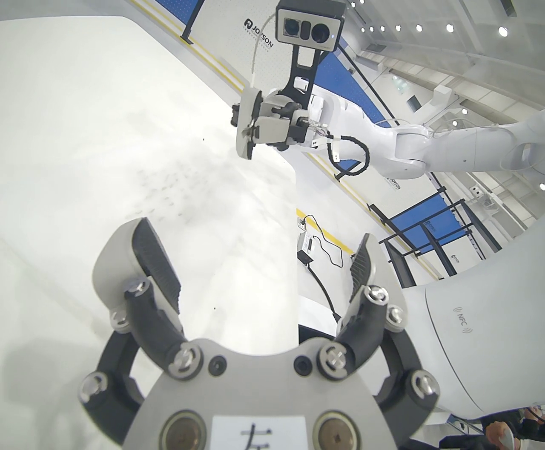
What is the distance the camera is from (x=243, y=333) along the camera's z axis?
25.3cm

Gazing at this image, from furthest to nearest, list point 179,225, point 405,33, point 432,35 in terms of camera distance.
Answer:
point 405,33 → point 432,35 → point 179,225

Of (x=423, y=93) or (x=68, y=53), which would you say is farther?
(x=423, y=93)

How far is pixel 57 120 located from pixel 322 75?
120.93 inches

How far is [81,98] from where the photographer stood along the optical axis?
254 millimetres

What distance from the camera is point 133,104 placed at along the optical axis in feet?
1.03

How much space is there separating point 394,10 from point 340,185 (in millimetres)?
5008

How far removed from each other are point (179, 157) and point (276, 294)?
10.61 inches

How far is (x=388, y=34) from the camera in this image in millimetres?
5199

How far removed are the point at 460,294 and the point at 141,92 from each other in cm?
62.2

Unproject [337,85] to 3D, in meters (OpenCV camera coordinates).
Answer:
(0.936, -1.801, 2.557)

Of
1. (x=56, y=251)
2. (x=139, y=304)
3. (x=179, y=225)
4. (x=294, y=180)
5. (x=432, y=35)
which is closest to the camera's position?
(x=139, y=304)

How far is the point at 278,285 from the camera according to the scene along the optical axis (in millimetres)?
340

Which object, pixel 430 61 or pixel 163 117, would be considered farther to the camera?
pixel 430 61

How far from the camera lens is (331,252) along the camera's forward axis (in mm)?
2080

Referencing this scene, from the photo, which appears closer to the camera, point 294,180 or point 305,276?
point 294,180

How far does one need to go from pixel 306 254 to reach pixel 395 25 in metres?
7.00

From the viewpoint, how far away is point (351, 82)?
2511 millimetres

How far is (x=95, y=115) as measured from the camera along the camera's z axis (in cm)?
25.5

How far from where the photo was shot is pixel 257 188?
44.1 centimetres

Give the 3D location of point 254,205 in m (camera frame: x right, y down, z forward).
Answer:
(-0.021, -0.039, 0.404)

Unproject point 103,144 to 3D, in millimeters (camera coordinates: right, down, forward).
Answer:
(-203, -100, 244)

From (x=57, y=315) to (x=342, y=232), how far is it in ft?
8.83
